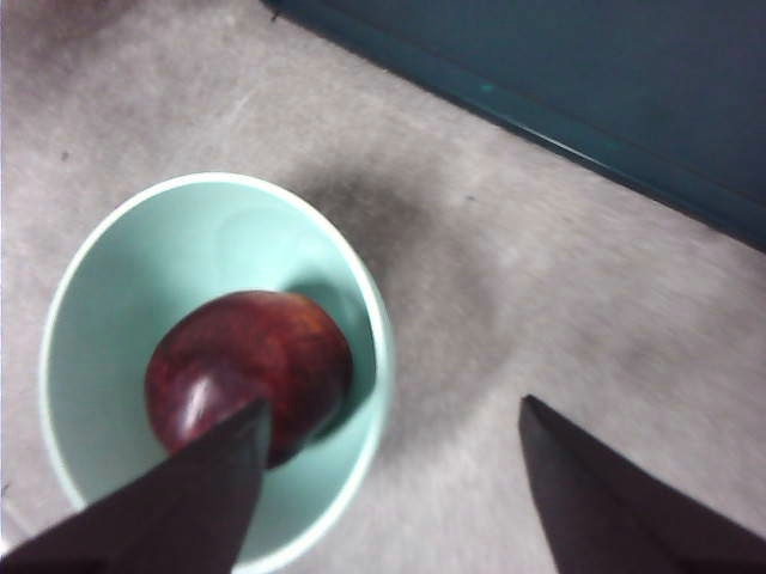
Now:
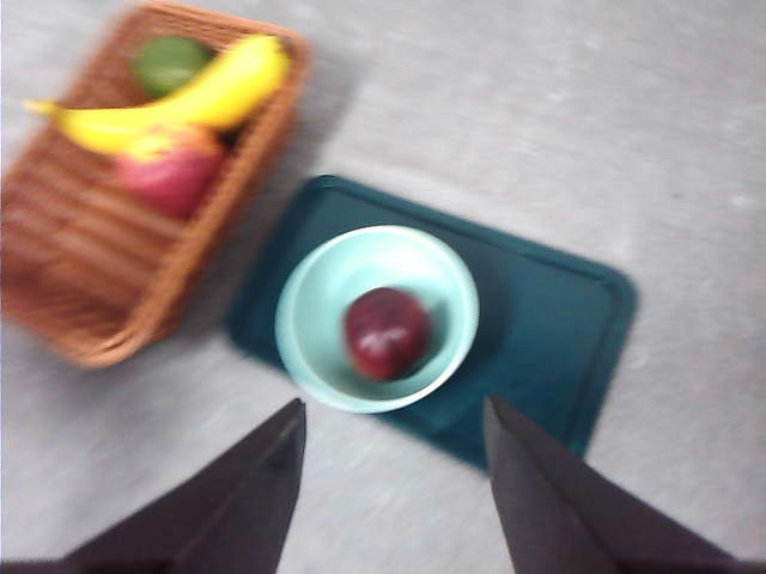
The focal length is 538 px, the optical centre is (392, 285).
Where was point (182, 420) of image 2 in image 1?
[183, 117]
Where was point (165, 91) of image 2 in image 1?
out of view
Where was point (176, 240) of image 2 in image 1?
out of view
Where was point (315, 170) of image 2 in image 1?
out of view
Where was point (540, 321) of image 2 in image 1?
out of view
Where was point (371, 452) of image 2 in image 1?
[495, 178]
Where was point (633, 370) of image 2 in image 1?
out of view
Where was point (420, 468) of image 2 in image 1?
[587, 208]
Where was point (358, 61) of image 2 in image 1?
out of view
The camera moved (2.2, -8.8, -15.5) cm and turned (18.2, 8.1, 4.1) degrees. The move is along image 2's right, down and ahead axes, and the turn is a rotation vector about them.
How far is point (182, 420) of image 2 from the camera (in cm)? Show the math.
Match in image 1: (183, 117)
Lens distortion: small
With the camera's turn undone = (183, 117) rotated by (-18.2, -8.1, -4.1) degrees = (95, 306)
Parallax in y = 306 - 420 = -114 px
Pixels from centre = 306 - 285 = 21 px
Depth = (focal length * move down - pixels from centre * move ahead) / parallax = (538 * (-8.8) - 21 * (-15.5)) / (-114) = (-4734.4 - (-325.5)) / (-114) = -4408.9 / (-114) = 38.7 cm
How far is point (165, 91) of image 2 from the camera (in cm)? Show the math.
Match in image 1: out of view, so can't triangulate
Depth: about 44.5 cm
